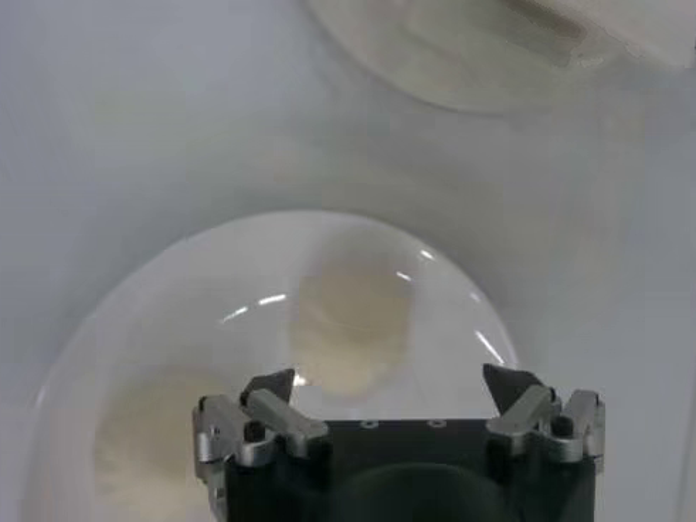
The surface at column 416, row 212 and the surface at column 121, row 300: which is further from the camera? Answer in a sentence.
I'd go with the surface at column 416, row 212.
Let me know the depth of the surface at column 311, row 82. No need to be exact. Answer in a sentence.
The camera is 317 millimetres from the surface at column 311, row 82.
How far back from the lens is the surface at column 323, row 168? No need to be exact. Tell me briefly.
Depth: 319 millimetres.
